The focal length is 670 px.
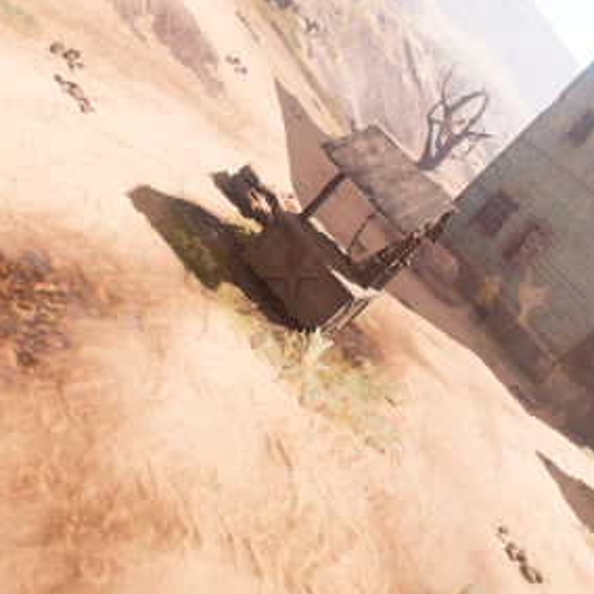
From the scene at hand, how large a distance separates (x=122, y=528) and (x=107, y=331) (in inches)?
71.0

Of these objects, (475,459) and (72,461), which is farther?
(475,459)

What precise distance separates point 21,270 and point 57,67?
5.09 metres

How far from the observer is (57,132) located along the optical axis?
7.42 meters

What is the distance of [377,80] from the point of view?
41.7 meters

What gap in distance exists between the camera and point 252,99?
1550 centimetres

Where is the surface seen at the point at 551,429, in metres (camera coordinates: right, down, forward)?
(5.90, 3.07, 15.29)

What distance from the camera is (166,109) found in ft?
38.5

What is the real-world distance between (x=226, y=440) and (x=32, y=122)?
13.5 ft

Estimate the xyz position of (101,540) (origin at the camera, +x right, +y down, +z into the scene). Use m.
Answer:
(-1.06, 1.33, 3.69)

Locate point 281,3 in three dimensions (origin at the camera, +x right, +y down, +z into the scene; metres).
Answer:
(-0.62, -12.41, 28.30)

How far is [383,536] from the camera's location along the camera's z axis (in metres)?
5.79

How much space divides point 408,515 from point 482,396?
266 inches

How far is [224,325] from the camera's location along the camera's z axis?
6894 millimetres

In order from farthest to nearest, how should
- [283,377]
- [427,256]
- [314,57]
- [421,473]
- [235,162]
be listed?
[314,57]
[427,256]
[235,162]
[421,473]
[283,377]

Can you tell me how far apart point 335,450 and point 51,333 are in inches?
119

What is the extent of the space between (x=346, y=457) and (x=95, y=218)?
3.38 m

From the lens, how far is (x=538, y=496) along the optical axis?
1028 cm

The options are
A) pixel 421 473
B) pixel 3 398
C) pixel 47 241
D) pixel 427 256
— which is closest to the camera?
pixel 3 398

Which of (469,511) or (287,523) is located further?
(469,511)

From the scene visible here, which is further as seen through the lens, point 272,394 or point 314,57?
point 314,57

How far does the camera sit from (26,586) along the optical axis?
316 centimetres

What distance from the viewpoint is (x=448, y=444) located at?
29.2 ft
